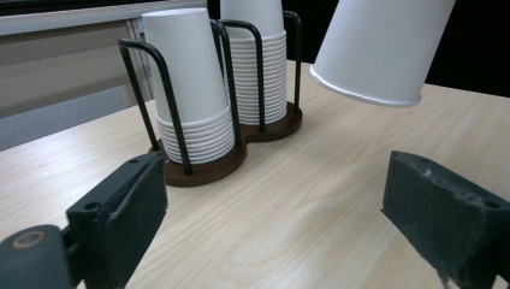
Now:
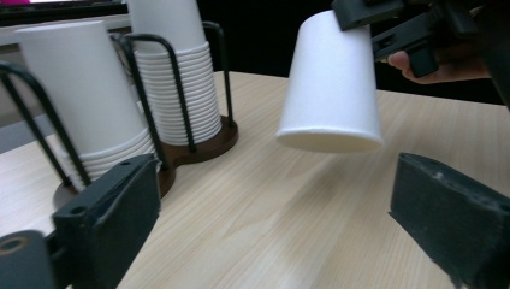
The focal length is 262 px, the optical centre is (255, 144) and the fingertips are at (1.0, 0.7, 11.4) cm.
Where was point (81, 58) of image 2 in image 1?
[190, 40]
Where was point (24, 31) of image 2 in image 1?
[153, 16]
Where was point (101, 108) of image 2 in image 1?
[199, 85]
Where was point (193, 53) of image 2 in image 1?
[272, 40]
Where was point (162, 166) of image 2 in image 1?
[237, 142]
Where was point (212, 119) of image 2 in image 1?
[280, 103]
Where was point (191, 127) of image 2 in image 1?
[264, 108]
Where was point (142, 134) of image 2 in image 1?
[225, 111]
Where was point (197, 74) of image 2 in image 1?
[274, 60]
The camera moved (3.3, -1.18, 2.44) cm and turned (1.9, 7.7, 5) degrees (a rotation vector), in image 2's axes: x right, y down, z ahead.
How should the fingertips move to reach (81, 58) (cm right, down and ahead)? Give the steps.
Same point in image 1: (190, 40)
Lens distortion: small
Without the rotation = (190, 40) rotated by (-1.9, -7.7, -5) degrees = (143, 53)
Shift in x = 143 - 81 = 62 px
Pixels from centre = 143 - 255 = -112 px
Depth = (focal length · move right - pixels from centre · move ahead) / shift = (262 · 3.3 - (-112) · 2.44) / 62 = (864.6 - (-273.28)) / 62 = 1137.88 / 62 = 18.4 cm
Right of the camera ≈ -12.4 cm
Down from the camera ≈ -6.1 cm
From the fingertips = (right, down, depth) - fingertips = (-12.4, -6.1, 18.4) - (1.0, 0.7, 11.4) = (-13.4, -6.8, 7.0) cm
Between the fingers? no
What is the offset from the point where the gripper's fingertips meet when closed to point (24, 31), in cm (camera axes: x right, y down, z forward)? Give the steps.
Same point in image 1: (153, 16)
Lens distortion: small
Without the rotation = (153, 16) rotated by (-1.9, -7.7, -5) degrees = (101, 30)
Shift in x = 101 - 24 = 77 px
Pixels from centre = 101 - 255 = -154 px
Depth = (focal length · move right - pixels from centre · move ahead) / shift = (262 · 3.3 - (-154) · 2.44) / 77 = (864.6 - (-375.76)) / 77 = 1240.36 / 77 = 16.1 cm
Right of the camera = (x - centre x) · depth / focal length = (24 - 255) · 16.1 / 262 = -14.2 cm
Down from the camera = (y - centre y) · depth / focal length = (31 - 144) · 16.1 / 262 = -6.9 cm
From the fingertips = (right, down, depth) - fingertips = (-14.2, -6.9, 16.1) - (1.0, 0.7, 11.4) = (-15.2, -7.6, 4.7) cm
Between the fingers? no
